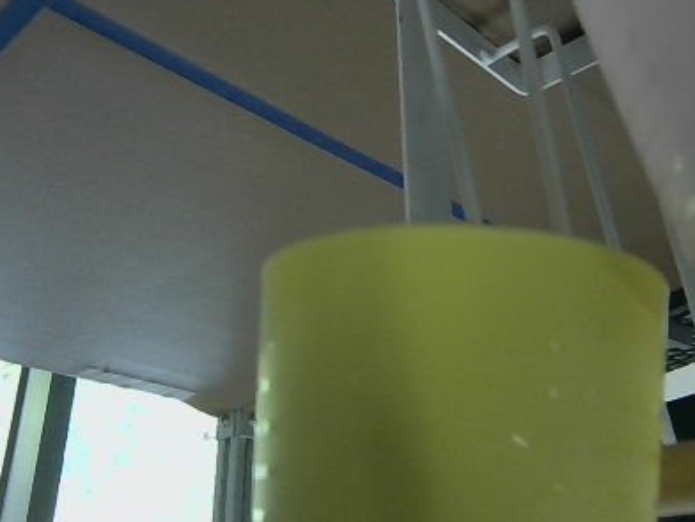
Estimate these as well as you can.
Measured from the camera, the yellow cup at (452, 435) is 8.5 centimetres away.
The surface at (179, 87) is at a depth of 32.5 centimetres.
Taking the surface at (337, 288) as the reference, the surface at (94, 171) is farther away by 29.4 centimetres.
Between the surface at (133, 222) and the surface at (135, 103), the nearer to the camera turns out to be the surface at (135, 103).
